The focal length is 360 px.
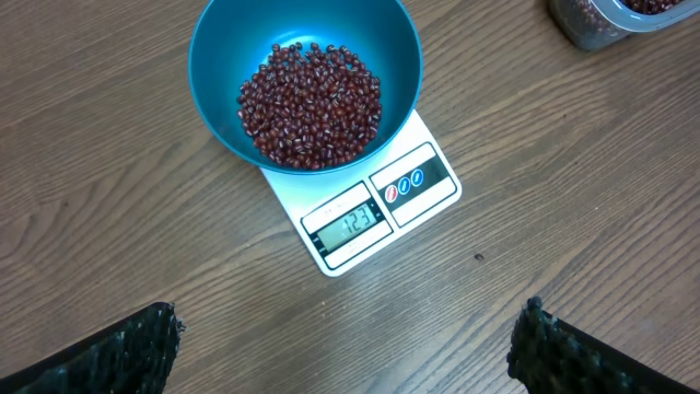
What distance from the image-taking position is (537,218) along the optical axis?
351 millimetres

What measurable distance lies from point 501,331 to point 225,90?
0.327 metres

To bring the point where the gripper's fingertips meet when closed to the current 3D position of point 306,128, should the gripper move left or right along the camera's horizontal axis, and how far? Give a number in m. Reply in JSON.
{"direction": "left", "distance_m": 0.036}

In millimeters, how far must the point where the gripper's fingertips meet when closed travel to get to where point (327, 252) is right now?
224

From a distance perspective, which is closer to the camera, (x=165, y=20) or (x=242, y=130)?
(x=242, y=130)

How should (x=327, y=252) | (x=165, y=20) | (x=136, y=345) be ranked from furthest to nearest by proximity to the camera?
(x=165, y=20) > (x=327, y=252) > (x=136, y=345)

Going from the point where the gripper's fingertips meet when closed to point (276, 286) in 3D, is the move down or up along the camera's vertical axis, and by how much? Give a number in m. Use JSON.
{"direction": "down", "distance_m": 0.047}

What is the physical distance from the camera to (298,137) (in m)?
0.289

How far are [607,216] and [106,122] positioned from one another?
0.505 metres

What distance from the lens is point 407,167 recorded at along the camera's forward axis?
32.9 cm

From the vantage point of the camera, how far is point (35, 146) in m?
0.335

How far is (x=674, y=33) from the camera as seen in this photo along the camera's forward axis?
0.391 metres

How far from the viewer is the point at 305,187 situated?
1.044 ft

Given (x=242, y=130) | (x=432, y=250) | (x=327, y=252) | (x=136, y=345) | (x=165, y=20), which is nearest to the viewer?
(x=136, y=345)

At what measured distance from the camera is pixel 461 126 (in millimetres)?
360

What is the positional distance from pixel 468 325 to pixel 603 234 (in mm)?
165

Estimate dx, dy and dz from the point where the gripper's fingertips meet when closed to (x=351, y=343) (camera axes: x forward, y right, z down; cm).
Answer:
(22.8, 0.1, 9.8)

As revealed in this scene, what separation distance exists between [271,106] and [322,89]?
0.147 feet

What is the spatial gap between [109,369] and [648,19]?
0.431m

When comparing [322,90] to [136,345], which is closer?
[136,345]

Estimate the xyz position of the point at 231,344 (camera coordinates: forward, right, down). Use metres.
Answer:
(0.317, -0.108, 0.131)

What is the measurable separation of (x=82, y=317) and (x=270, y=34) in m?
0.302

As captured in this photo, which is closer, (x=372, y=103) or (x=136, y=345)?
(x=136, y=345)

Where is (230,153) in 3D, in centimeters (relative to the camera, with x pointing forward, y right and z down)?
(34.3, -11.8, -4.3)

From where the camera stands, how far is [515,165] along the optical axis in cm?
35.7

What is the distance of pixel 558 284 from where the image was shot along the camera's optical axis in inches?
13.45

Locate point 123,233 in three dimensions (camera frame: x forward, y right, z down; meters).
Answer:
(0.327, -0.212, 0.033)
